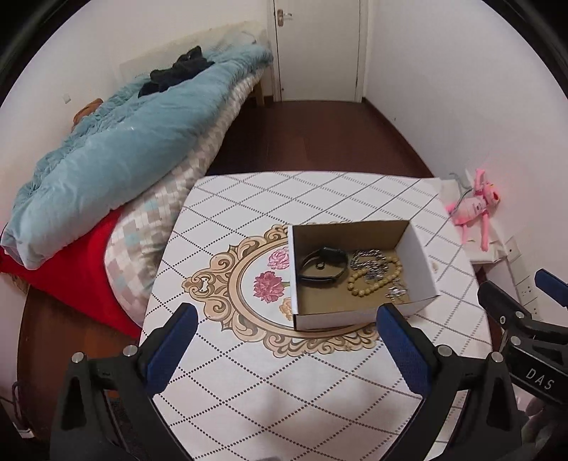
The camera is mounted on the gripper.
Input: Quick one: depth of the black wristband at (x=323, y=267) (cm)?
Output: approx. 31.3 cm
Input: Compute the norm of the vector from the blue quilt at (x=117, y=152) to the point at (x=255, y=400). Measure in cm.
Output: approx. 49.7 cm
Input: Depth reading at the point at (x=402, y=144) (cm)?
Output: approx. 130.6 cm
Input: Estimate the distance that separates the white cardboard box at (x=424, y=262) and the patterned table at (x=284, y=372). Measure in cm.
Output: approx. 22.4 cm
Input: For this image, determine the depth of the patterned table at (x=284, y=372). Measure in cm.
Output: approx. 23.2 cm
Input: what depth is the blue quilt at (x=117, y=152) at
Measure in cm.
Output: approx. 31.8 cm
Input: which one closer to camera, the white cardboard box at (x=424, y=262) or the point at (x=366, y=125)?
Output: the white cardboard box at (x=424, y=262)
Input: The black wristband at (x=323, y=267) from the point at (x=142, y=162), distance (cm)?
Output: approx. 40.6 cm
